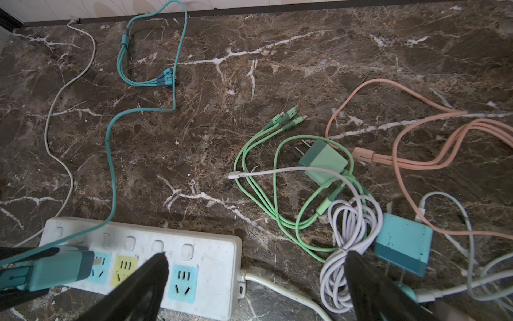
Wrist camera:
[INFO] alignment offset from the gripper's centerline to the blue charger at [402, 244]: right 14.7cm, then down 6.4cm
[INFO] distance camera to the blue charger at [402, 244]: 17.8cm
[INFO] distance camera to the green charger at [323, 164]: 21.5cm
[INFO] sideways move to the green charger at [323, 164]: right 8.3cm
